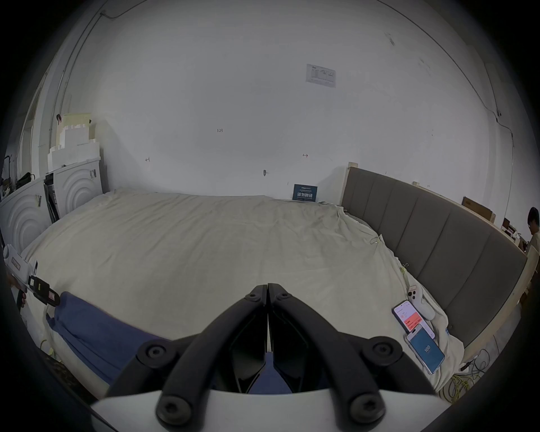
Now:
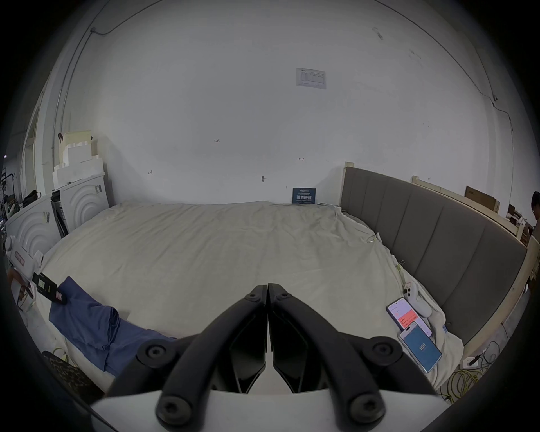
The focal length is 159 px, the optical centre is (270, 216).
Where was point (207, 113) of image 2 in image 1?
[212, 102]
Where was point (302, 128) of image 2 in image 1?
[308, 124]
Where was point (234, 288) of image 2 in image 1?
[235, 285]
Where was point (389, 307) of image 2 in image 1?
[395, 309]
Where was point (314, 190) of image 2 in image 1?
[315, 188]
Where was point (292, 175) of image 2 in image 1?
[294, 172]
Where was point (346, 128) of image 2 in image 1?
[352, 129]
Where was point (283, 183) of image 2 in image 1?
[284, 179]
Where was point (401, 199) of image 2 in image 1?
[407, 202]
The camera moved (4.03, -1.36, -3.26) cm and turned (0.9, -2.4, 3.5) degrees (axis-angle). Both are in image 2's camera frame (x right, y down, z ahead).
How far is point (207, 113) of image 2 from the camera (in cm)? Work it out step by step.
Same point in image 1: (212, 102)
Lens distortion: too large to triangulate
Estimated depth ≈ 95.1 cm
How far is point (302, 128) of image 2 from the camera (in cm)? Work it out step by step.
Same point in image 1: (308, 124)
Lens distortion: too large to triangulate
Estimated depth ≈ 100.9 cm
